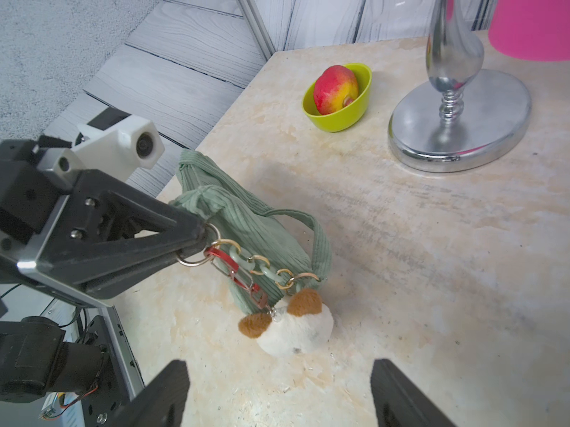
Is the gap between the camera and the bag at <247, 221> smaller than 10 inches? Format: JSON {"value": true}
Checking: how far is the bag at <247, 221> from the red clasp at <232, 270> (inches)? Format: JSON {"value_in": 1.4}
Quick check: how far is pixel <11, 381> from pixel <558, 386> (inches)? Format: JSON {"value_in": 19.8}
